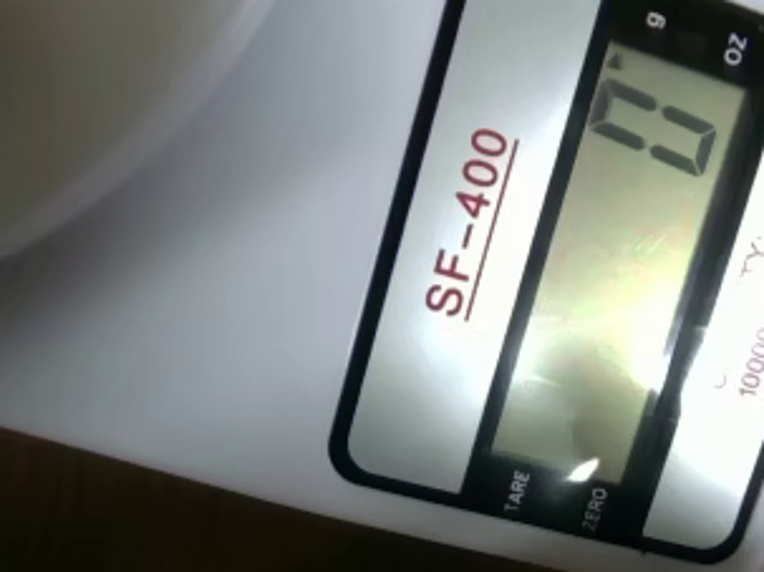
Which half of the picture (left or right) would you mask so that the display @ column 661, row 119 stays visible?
left
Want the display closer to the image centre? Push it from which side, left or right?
right
